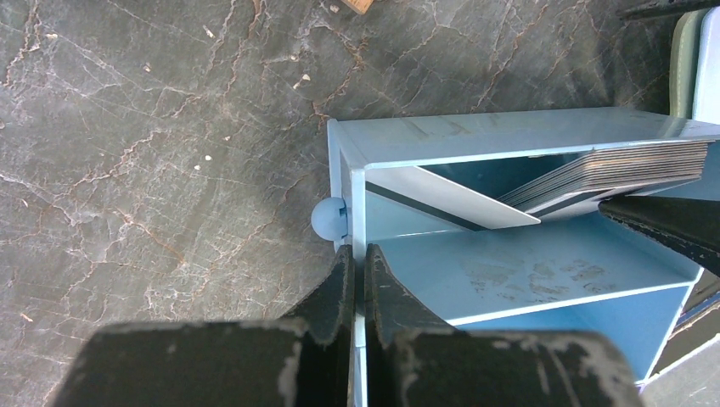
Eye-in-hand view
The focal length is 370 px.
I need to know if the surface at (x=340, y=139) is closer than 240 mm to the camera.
yes
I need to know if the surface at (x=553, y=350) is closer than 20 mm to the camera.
no
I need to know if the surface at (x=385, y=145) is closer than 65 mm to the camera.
no
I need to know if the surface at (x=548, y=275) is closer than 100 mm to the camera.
no
